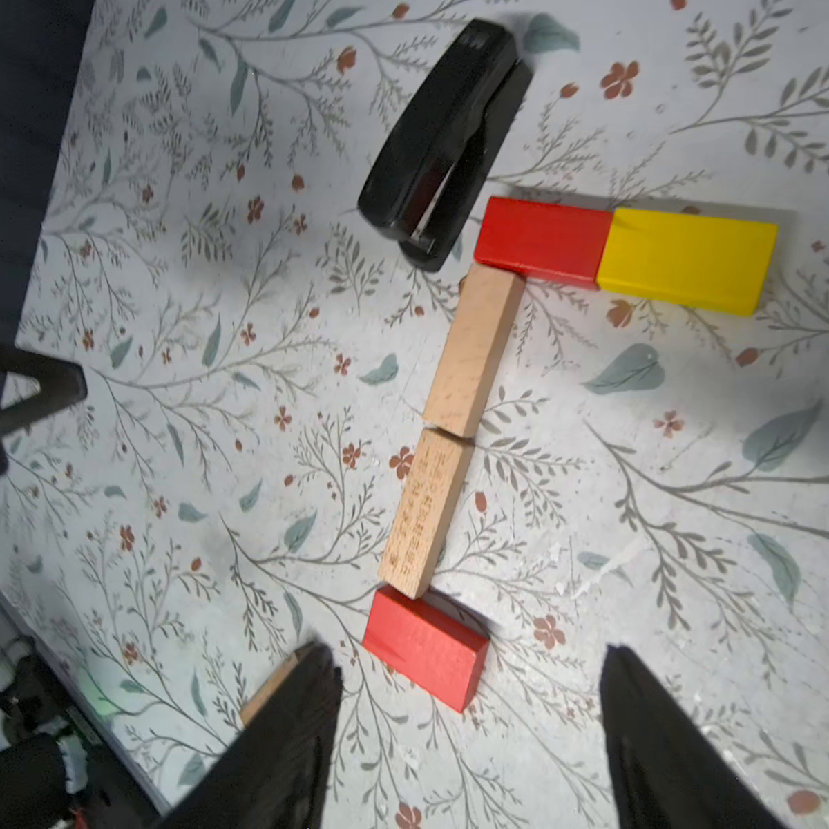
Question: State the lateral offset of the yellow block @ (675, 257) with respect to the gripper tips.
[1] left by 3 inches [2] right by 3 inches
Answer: [2]

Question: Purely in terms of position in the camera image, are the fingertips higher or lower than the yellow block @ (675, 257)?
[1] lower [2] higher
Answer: [1]

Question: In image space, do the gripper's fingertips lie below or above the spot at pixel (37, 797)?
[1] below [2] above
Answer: [2]

